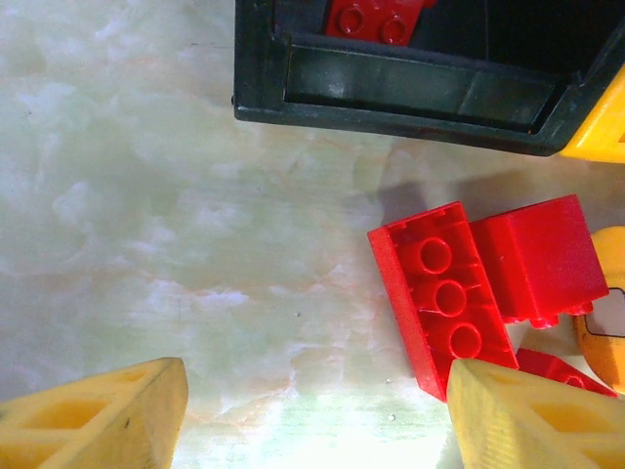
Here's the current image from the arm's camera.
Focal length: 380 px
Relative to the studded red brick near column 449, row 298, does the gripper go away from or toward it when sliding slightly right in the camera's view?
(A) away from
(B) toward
(B)

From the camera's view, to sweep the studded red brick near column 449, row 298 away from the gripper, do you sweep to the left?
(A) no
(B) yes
(A)

